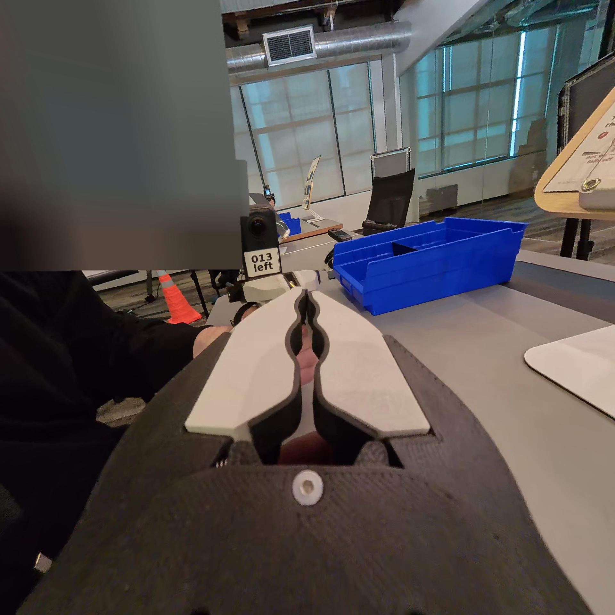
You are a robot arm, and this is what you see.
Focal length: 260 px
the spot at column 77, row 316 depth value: 0.327 m
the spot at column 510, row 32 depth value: 4.168 m
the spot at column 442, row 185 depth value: 4.877 m
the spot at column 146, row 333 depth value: 0.373 m
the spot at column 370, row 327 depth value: 0.100 m
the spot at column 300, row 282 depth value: 0.174 m
